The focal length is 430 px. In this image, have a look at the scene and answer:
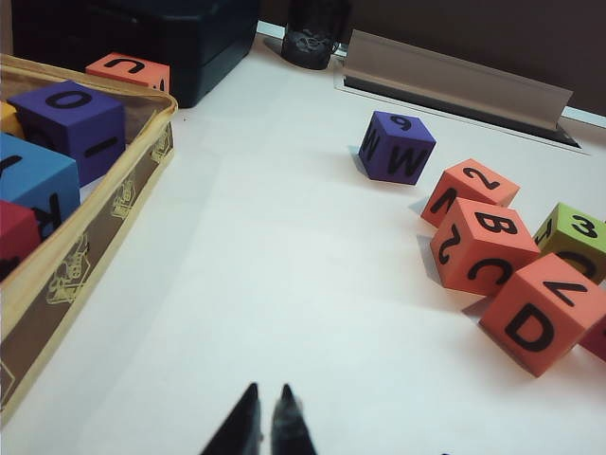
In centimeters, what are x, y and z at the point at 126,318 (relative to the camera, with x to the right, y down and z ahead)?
(-10.0, 4.9, 23.5)

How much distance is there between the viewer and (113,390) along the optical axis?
204mm

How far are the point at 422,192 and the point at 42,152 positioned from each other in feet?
1.049

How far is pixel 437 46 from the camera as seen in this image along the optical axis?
0.687m

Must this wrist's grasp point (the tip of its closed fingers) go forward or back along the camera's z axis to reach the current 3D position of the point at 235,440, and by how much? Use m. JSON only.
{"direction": "back", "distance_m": 0.017}

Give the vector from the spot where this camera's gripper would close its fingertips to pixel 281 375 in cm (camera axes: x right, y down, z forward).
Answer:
(-0.7, 4.1, 13.7)

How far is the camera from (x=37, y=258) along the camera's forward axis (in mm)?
189

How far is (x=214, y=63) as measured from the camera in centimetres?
45.2

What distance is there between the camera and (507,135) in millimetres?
618

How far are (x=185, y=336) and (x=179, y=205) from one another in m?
0.117

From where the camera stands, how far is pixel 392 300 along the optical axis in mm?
298

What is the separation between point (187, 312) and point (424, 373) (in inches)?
5.68

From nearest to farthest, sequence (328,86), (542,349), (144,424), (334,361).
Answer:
1. (144,424)
2. (334,361)
3. (542,349)
4. (328,86)

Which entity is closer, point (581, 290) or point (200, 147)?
point (581, 290)

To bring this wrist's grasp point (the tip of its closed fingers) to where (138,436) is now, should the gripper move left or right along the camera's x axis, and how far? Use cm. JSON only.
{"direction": "left", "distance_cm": 6.7}

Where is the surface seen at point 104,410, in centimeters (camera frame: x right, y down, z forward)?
(-9.4, 8.3, 19.6)

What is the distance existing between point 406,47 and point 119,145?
48.6 centimetres

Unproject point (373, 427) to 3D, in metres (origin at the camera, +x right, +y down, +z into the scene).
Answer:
(0.032, 0.102, 0.222)

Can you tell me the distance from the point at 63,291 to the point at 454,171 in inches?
11.69

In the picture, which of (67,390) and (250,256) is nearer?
(67,390)

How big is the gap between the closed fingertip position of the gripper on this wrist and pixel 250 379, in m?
0.138

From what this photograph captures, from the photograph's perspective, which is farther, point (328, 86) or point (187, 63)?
point (328, 86)

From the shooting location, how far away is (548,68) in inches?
27.72

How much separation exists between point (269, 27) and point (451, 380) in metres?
0.623

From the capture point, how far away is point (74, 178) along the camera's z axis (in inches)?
9.92

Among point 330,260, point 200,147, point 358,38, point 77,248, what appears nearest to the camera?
point 77,248

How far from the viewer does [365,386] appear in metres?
0.239
